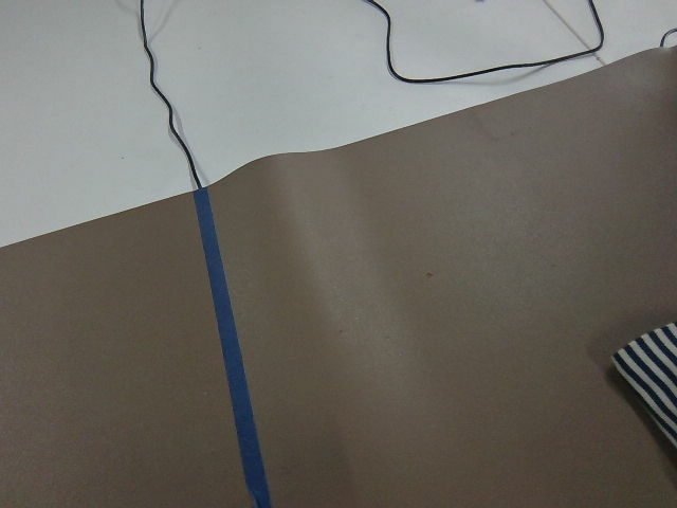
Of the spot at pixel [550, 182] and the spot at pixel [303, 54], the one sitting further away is the spot at pixel [303, 54].
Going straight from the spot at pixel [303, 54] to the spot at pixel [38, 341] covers 41.9 centimeters.
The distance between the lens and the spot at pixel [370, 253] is 29.8 centimeters.
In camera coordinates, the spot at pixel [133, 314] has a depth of 29.3 centimeters.
